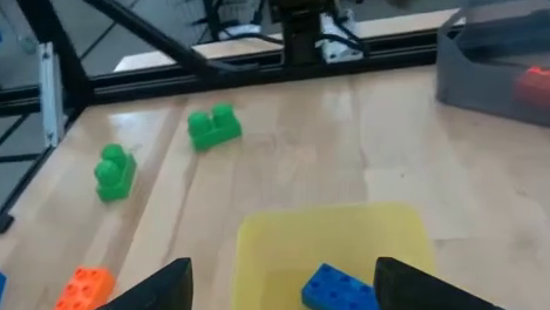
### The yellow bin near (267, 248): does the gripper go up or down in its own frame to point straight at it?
down

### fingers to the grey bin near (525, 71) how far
39.9 centimetres

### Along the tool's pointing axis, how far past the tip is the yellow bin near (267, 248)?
17.0 centimetres

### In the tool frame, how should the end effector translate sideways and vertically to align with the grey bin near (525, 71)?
26.3 centimetres right, 5.2 centimetres up

